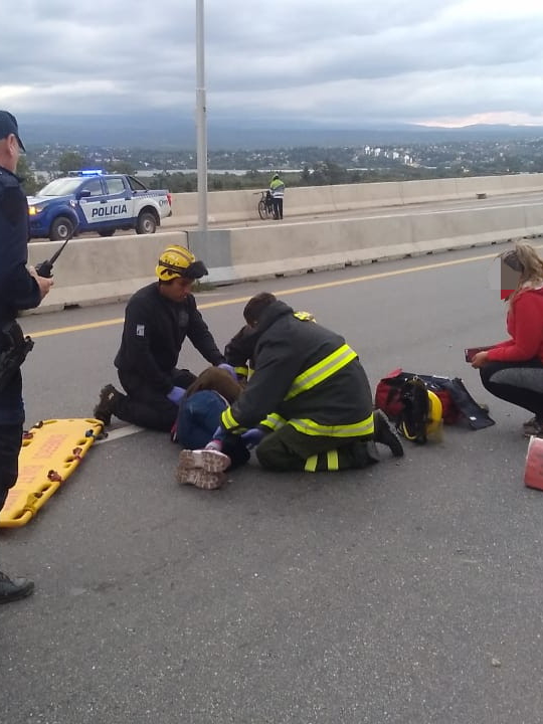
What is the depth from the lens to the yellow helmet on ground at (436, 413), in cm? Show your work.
Opposite edges: (433, 392), (433, 443)
True size across the view ~ 34.4 cm
Apparent size = 443 - 392 = 51 px
Focal length ~ 910 px
Distance = focal length * true size / apparent size = 910 * 34.4 / 51 = 613.8 cm
